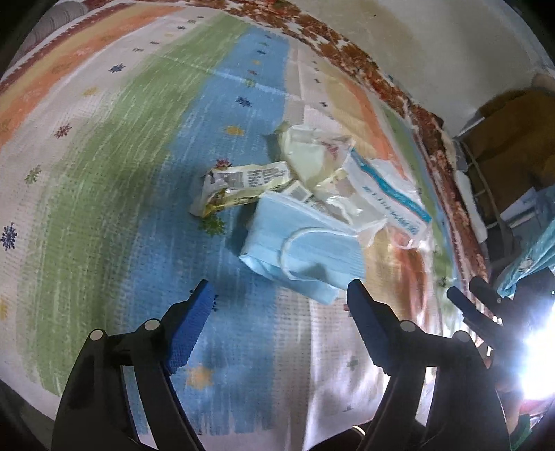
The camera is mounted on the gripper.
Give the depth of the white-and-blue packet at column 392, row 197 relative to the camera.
Looks like 27.4 cm.
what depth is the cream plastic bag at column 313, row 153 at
About 20.7 cm.
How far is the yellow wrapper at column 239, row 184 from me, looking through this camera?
I'd estimate 16.1 cm.
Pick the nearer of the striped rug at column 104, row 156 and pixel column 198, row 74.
The striped rug at column 104, row 156, it seems.
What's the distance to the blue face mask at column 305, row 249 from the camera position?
Looks like 14.4 cm.
